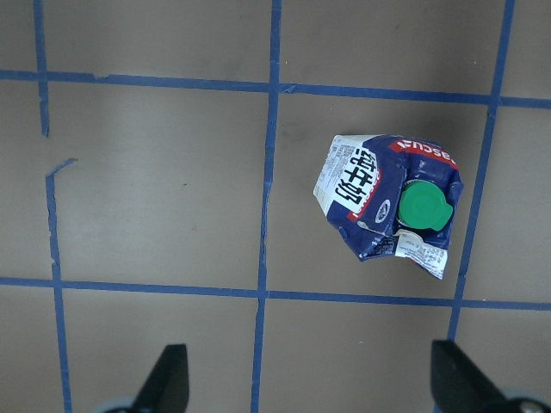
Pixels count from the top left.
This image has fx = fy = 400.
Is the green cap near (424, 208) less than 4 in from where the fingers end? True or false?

False

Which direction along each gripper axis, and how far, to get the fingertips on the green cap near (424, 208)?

3.3 in right; 1.8 in up; 4.1 in forward

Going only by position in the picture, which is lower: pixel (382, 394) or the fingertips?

Pixel (382, 394)

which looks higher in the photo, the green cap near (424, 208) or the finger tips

The green cap near (424, 208)

